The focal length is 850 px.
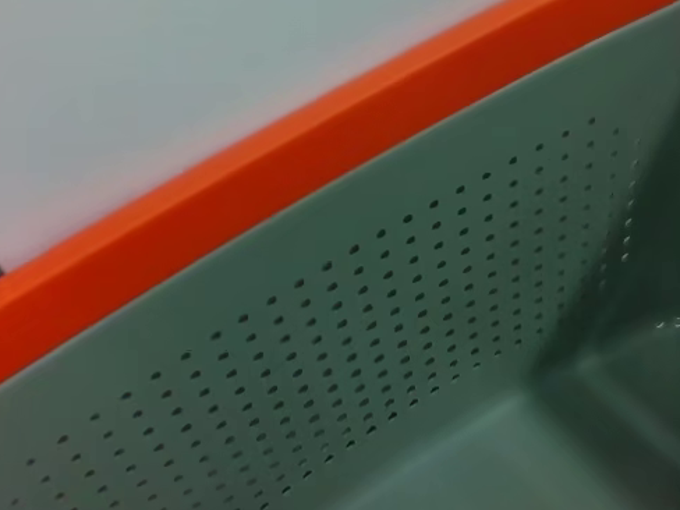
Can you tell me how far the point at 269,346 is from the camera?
0.265 metres

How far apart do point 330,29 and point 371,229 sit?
0.064 meters

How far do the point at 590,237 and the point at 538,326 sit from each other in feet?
0.148

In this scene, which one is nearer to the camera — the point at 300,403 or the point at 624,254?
the point at 300,403

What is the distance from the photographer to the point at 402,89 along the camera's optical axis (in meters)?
0.231

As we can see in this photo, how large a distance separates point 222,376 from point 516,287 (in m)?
0.123

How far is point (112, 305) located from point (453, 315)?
5.45 inches

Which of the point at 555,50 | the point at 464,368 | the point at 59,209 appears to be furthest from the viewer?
the point at 464,368

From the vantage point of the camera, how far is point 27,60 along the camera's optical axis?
0.600ft

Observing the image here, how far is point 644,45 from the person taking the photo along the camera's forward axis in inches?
10.63

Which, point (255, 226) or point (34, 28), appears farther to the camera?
point (255, 226)

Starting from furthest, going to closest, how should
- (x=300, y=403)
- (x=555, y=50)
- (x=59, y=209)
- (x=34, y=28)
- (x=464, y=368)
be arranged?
1. (x=464, y=368)
2. (x=300, y=403)
3. (x=555, y=50)
4. (x=59, y=209)
5. (x=34, y=28)

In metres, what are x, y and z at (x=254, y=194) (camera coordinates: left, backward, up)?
(0.023, -0.224, 0.016)

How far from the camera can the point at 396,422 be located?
34.0 cm

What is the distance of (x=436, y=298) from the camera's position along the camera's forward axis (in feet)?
0.987

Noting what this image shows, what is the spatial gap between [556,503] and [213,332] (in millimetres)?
171

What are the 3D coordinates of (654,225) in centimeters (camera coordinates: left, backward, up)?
(-12.1, -33.5, 1.2)

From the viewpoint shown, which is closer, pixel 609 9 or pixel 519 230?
pixel 609 9

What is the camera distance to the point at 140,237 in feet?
0.695

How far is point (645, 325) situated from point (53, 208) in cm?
27.0

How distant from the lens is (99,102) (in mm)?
197

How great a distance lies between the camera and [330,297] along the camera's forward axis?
26.8 cm

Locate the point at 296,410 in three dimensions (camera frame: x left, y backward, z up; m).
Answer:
(0.015, -0.295, -0.054)
